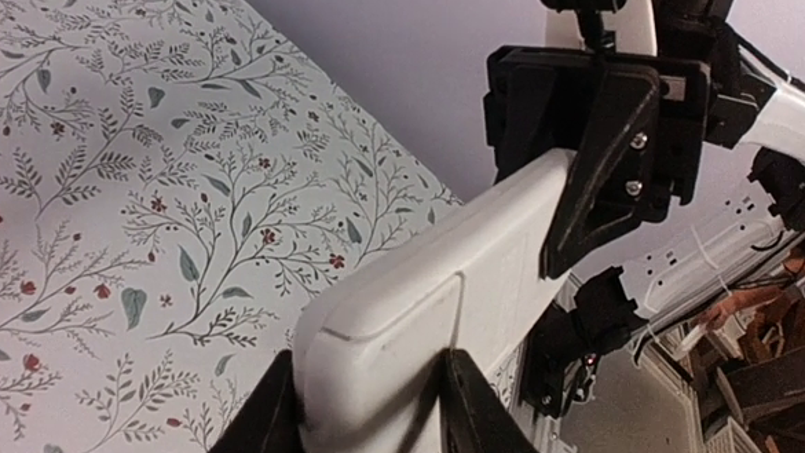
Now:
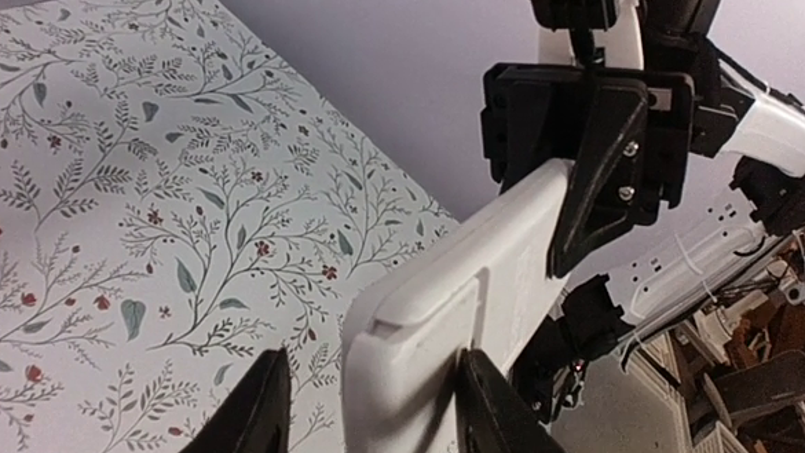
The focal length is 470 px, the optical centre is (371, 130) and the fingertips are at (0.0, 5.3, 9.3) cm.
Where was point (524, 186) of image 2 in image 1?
[516, 179]
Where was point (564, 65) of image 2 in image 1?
[572, 49]
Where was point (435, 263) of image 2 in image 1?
[405, 264]
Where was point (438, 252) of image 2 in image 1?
[408, 252]
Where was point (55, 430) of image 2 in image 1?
[52, 419]
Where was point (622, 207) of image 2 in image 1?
[629, 202]
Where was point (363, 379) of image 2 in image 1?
[324, 381]
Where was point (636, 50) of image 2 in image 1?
[649, 34]
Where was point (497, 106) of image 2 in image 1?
[499, 91]
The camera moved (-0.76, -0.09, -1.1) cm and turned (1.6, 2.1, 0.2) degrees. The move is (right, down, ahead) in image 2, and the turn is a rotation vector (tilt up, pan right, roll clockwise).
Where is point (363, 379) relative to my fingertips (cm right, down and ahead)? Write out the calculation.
Same point in image 1: (324, 381)
Lens distortion: too large to triangulate
Depth by eye ≈ 7.6 cm
Right of the camera ≈ -0.1 cm
Down from the camera ≈ 4.5 cm
From the fingertips = (right, down, depth) - fingertips = (-0.1, 4.5, 7.6) - (0.0, 5.3, 9.3) = (-0.1, -0.8, -1.7) cm
Would closing now pinch that exact spot? maybe
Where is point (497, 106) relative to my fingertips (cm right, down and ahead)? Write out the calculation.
Same point in image 1: (499, 91)
Lens distortion: too large to triangulate
Depth by eye ≈ 21.2 cm
Right of the camera = (x - centre x) · depth / focal length = (497 - 371) · 21.2 / 470 = 5.7 cm
Down from the camera = (y - centre y) · depth / focal length = (106 - 130) · 21.2 / 470 = -1.1 cm
From the fingertips = (right, down, depth) - fingertips = (5.7, -1.1, 21.2) - (0.0, 5.3, 9.3) = (5.7, -6.4, 11.9) cm
Would closing now pinch that exact spot? no
